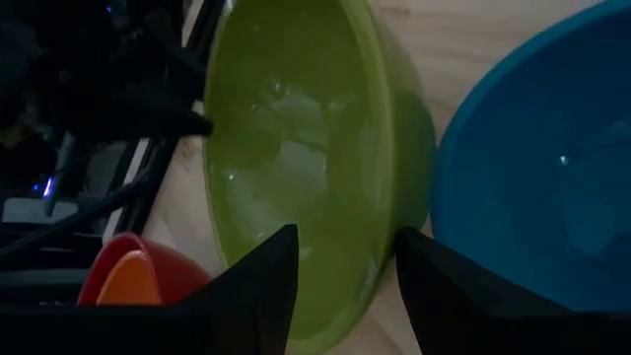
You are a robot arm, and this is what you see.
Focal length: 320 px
Prompt: Does the hand's line of travel pass the blue bowl at (530, 203) at a distance of 5 cm or less?
Response: no

Prompt: Does the TCP fall short of the blue bowl at (530, 203) after 10 cm along its heading?
Response: no

